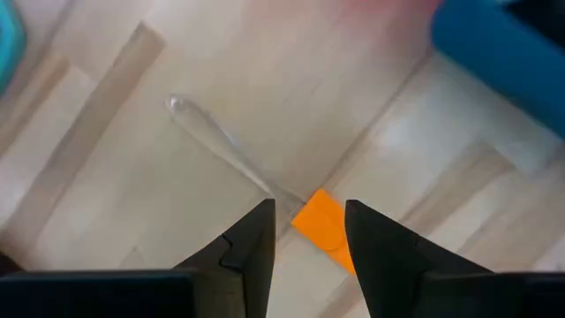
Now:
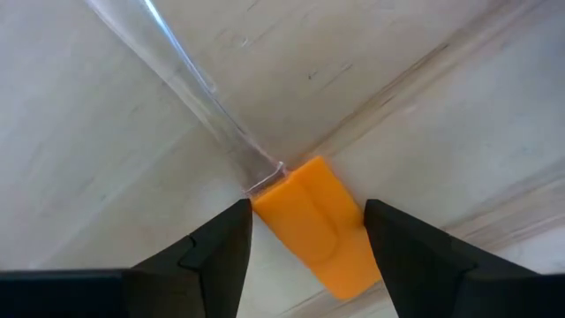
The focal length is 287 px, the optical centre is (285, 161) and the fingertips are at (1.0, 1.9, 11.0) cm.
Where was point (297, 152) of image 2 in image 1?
[312, 190]
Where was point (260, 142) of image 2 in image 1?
[292, 189]
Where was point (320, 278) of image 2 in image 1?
[338, 263]
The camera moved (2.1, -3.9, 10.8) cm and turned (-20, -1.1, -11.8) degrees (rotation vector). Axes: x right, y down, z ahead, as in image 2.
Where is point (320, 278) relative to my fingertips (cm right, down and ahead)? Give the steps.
Match in image 1: (338, 263)
Lens distortion: small
Without the rotation = (338, 263) rotated by (20, 1.1, 11.8) degrees = (329, 168)
Disparity in y = 168 - 278 = -110 px
Pixels from centre = 168 - 161 = 7 px
Depth = (focal length × move down - pixels from centre × move ahead) / disparity = (287 × (-3.9) - 7 × 10.8) / (-110) = (-1119.3 - 75.6) / (-110) = -1194.9 / (-110) = 10.9 cm
Right of the camera = (x - centre x) × depth / focal length = (320 - 285) × 10.9 / 287 = 1.3 cm
Down from the camera = (y - centre y) × depth / focal length = (278 - 161) × 10.9 / 287 = 4.4 cm
From the fingertips = (right, down, depth) - fingertips = (1.3, 4.4, 10.9) - (1.0, 1.9, 11.0) = (0.3, 2.5, -0.1) cm
Between the fingers? no
